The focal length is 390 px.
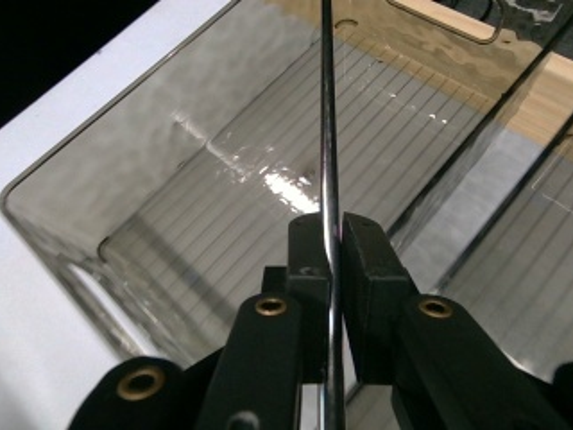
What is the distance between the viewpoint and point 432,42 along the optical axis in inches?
10.15

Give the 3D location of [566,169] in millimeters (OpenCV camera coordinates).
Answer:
(166, -27, 227)

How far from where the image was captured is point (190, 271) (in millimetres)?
236

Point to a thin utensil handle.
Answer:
(324,135)

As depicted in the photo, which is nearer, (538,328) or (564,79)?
(538,328)

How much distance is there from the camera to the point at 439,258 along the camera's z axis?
0.703ft

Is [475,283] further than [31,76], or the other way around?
[31,76]

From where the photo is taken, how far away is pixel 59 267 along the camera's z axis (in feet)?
0.576

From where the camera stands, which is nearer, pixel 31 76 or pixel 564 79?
pixel 564 79

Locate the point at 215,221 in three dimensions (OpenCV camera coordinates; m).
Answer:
(-0.045, 0.004, 0.247)

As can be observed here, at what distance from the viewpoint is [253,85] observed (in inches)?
10.73

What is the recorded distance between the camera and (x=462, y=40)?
0.243 m

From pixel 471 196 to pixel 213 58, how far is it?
0.173 metres

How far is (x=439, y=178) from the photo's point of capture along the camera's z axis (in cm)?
15.5

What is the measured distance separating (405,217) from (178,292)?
145 mm

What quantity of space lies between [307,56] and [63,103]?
0.650 ft

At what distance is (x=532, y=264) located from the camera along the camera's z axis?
20.7cm

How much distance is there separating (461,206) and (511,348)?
7.9 centimetres
